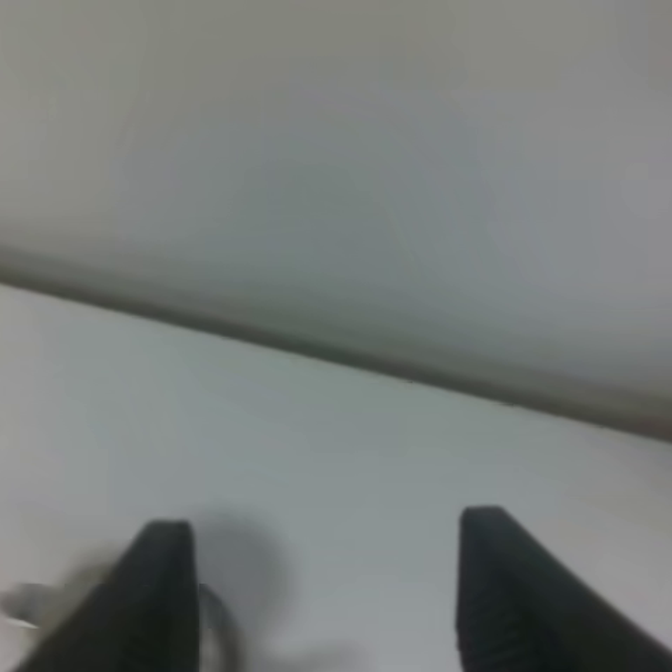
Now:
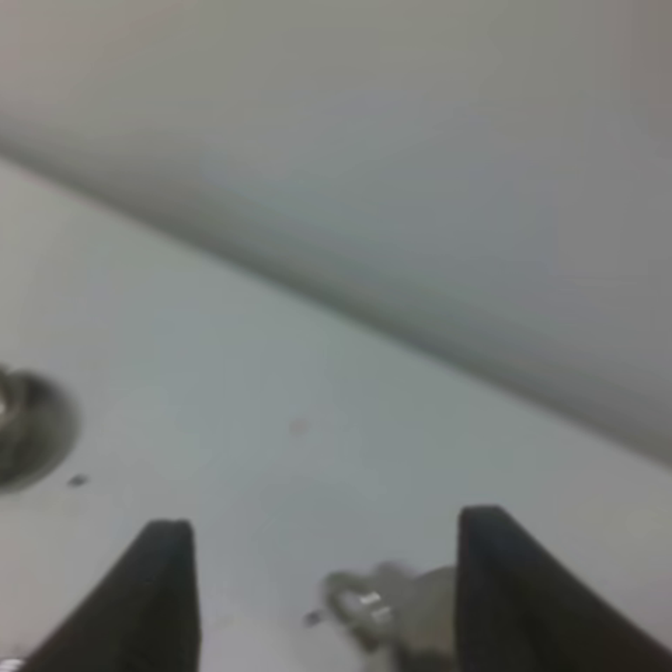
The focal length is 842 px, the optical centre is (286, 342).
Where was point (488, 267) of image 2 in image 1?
[120, 214]
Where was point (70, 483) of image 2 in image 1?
out of view
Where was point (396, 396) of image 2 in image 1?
[80, 361]
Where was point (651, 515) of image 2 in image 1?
[322, 405]
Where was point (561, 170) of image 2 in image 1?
[121, 121]
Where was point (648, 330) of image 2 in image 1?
[275, 237]
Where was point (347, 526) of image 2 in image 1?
[49, 510]
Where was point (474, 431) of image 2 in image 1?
[158, 373]
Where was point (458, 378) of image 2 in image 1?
[136, 322]
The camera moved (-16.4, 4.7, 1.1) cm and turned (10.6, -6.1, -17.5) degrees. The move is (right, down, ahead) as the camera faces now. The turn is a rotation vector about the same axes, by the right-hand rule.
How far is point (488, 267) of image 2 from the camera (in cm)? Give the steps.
Match in image 1: (120, 214)
Lens distortion: small
Corrected for the turn = (120, 214) rotated by (-10.6, 6.1, 17.5) degrees = (234, 340)
Disparity in x = 234 - 488 = -254 px
Pixels from centre = 234 - 286 = -52 px
Depth = (focal length × move right - pixels from centre × move ahead) / disparity = (842 × (-16.4) - (-52) × 1.1) / (-254) = (-13808.8 - (-57.2)) / (-254) = -13751.6 / (-254) = 54.1 cm
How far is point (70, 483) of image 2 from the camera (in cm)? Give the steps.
Match in image 1: out of view, so can't triangulate
Depth by eye ≈ 51.9 cm
